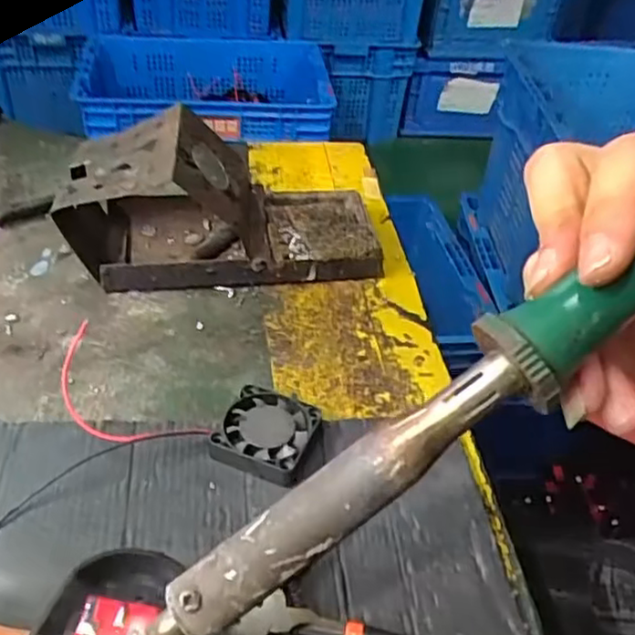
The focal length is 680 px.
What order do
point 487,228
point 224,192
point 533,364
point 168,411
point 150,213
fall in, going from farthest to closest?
point 487,228 > point 150,213 > point 224,192 > point 168,411 > point 533,364

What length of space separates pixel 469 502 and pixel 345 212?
0.674 ft

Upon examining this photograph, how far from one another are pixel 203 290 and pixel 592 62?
3.195 feet

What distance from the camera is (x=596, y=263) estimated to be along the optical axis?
7.28 inches

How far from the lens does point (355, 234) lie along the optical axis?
15.84 inches

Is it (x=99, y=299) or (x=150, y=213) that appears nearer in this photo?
(x=99, y=299)

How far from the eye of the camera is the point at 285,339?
364 mm

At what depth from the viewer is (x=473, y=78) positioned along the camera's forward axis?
1.932 metres

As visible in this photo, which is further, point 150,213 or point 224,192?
point 150,213

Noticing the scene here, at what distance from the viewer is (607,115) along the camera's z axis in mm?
1171

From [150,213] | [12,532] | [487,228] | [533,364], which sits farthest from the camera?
[487,228]

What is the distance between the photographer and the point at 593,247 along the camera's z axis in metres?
0.189

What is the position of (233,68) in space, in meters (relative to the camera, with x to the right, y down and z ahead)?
(-0.217, -0.640, 1.749)

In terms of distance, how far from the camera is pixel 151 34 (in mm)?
1669

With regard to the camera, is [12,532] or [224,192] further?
[224,192]

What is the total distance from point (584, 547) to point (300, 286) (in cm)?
20.5

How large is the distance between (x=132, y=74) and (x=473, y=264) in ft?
3.457

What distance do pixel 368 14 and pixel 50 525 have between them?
173.7cm

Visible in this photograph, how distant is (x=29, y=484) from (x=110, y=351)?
84 millimetres

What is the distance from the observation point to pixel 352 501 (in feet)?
0.638

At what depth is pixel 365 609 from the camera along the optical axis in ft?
0.830

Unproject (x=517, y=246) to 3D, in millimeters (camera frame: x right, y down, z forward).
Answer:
(340, -120, 1152)

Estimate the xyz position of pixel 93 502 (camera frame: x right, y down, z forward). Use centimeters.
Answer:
(-9.1, 7.5, 27.7)
